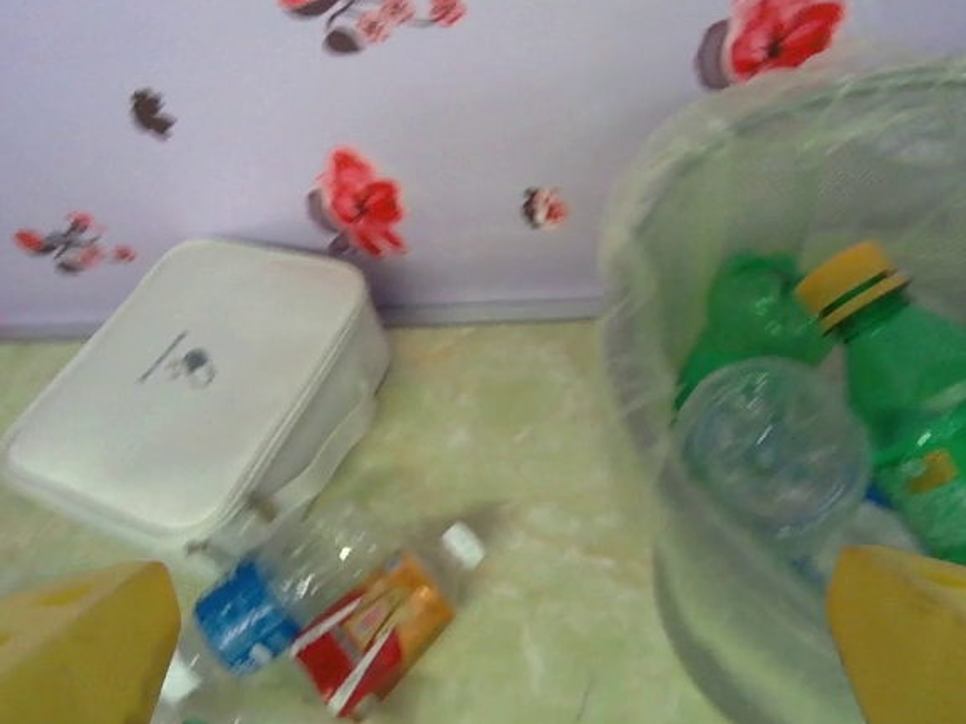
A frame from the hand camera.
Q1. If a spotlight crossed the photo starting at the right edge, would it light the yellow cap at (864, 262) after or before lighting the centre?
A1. before

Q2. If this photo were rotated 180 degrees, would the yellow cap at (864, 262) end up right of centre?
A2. no

